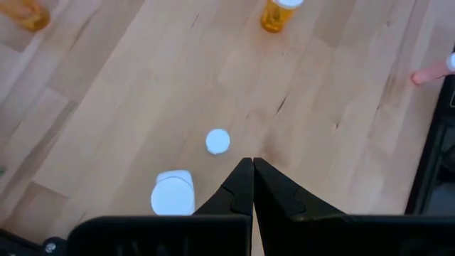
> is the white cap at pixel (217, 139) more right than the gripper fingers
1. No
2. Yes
1
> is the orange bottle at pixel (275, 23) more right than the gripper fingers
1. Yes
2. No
1
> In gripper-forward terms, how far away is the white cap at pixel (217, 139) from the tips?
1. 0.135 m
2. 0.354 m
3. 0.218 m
1
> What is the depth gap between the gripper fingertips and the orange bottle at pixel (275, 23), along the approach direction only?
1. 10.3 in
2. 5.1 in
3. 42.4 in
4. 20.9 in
1
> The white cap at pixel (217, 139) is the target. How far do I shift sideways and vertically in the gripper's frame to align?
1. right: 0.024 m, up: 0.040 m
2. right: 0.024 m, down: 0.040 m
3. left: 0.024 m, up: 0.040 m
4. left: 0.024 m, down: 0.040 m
4
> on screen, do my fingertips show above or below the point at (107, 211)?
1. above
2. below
1
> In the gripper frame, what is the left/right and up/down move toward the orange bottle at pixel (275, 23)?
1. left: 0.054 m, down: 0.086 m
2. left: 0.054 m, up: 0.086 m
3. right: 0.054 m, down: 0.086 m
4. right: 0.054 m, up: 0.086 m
4
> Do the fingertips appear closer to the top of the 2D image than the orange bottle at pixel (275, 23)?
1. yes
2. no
2
